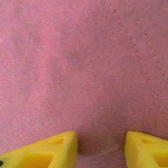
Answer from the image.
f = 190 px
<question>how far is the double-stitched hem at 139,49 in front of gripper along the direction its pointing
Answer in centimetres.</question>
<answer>It's 1.0 centimetres.</answer>
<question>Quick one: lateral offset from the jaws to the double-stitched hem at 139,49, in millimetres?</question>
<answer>16 millimetres to the right, more or less.</answer>
